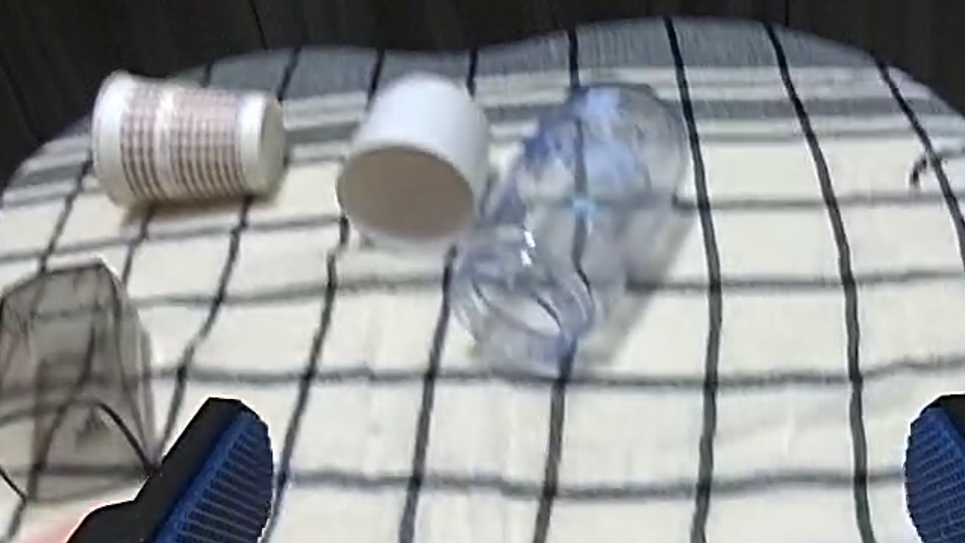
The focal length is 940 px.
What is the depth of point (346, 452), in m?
0.357
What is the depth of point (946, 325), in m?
0.379
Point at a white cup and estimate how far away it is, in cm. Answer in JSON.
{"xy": [418, 161], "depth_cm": 41.3}
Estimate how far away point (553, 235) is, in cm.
36.3
